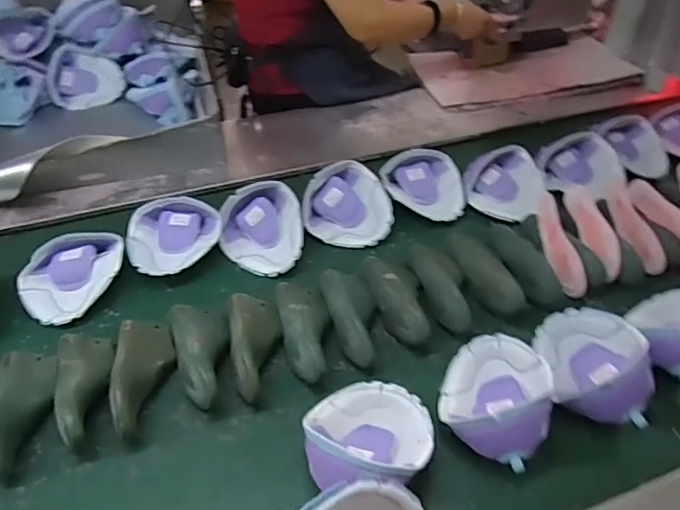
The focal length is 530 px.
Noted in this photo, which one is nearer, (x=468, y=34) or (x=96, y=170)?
(x=96, y=170)

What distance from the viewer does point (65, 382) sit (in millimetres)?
702

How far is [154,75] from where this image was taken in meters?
1.276

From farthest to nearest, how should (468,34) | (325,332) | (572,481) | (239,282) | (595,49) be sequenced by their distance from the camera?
(595,49) > (468,34) > (239,282) > (325,332) > (572,481)

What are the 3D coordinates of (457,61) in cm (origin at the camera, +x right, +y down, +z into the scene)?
(32.6, -53.7, 147.1)

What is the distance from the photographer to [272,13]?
3.689 feet

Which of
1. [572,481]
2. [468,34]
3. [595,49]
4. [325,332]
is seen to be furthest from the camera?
[595,49]

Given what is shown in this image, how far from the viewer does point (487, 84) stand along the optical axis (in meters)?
1.407

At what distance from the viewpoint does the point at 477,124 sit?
1229 mm

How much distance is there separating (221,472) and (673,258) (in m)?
0.789

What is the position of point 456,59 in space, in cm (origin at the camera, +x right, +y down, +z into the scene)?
(32.2, -54.0, 147.0)

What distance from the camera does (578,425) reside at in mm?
723

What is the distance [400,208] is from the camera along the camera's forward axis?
1.024m

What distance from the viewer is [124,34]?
1299mm

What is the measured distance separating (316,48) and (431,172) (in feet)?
1.311

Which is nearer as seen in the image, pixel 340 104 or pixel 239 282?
pixel 239 282

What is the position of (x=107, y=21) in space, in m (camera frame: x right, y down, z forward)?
(-0.571, -0.574, 1.304)

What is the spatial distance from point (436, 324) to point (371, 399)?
0.581ft

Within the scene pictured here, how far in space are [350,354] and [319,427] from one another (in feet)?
0.435

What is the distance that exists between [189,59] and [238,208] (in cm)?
54.0

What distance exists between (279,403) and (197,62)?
0.886 m

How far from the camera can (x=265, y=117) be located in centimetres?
137.7
